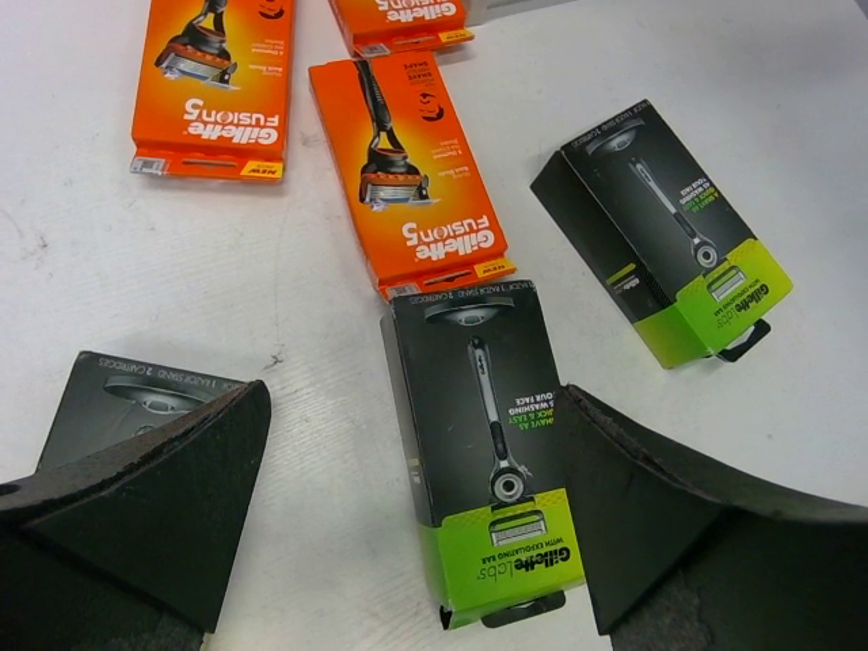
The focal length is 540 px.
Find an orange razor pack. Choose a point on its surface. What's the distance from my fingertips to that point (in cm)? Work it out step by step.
Where the fingertips would meet: pixel (413, 392), depth ≈ 14.9 cm
Orange razor pack: pixel (377, 27), depth ≈ 41.1 cm
Forward = object depth − fingertip depth = 41.1 − 14.9 = 26.2 cm
Right of the fingertips ≈ -3.7 cm
Down from the fingertips ≈ -25.3 cm
Total distance = √(forward² + right² + down²) = √(26.2² + (-3.7)² + (-25.3)²) = 36.6 cm
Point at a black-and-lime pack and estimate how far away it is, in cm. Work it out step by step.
Position in the image: (468, 351)
Edges: (458, 291), (519, 619)
Span in pixels = √((519 − 458)² + (619 − 291)²) = 334 px
Actual span ≈ 19.8 cm
Depth = focal length × actual span ÷ span in pixels = 540 × 19.8 ÷ 334 = 32.0 cm
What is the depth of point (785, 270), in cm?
46.0
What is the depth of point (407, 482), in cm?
35.2
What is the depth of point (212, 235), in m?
0.369
